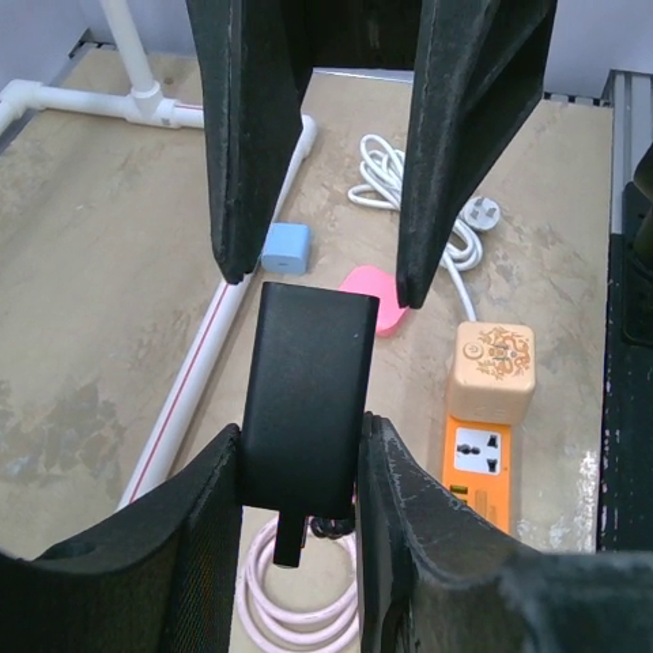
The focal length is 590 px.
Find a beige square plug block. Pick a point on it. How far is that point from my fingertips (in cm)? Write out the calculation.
Where the fingertips would meet: at (309, 427), depth ≈ 14.8 cm
Beige square plug block: at (494, 361), depth ≈ 41.2 cm
Forward = object depth - fingertip depth = 41.2 - 14.8 = 26.4 cm
Right of the fingertips ≈ 11.6 cm
Down from the fingertips ≈ -0.3 cm
Distance = √(forward² + right² + down²) = √(26.4² + 11.6² + (-0.3)²) = 28.8 cm
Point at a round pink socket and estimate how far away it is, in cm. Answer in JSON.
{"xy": [381, 282], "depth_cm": 54.8}
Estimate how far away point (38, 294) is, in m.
0.582
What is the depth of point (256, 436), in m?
0.121
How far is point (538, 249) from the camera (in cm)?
58.2
